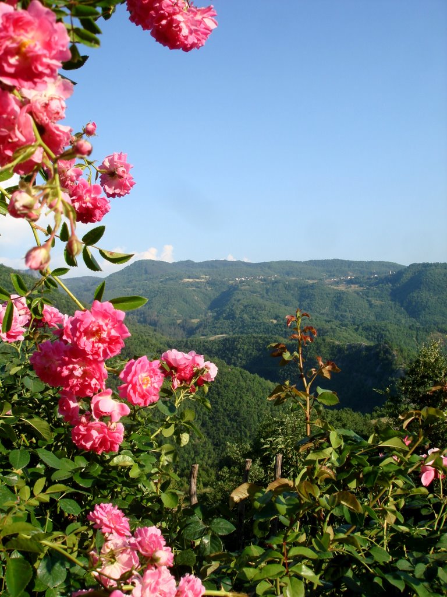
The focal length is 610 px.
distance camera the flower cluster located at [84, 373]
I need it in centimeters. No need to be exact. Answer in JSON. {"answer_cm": 47}
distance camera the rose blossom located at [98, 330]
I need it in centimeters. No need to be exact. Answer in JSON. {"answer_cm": 45}
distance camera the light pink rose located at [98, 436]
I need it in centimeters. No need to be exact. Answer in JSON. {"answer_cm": 53}
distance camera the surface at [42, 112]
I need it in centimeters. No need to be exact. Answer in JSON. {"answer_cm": 35}
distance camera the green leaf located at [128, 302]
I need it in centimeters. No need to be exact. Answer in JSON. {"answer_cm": 47}
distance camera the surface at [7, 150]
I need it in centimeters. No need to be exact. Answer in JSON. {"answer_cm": 34}
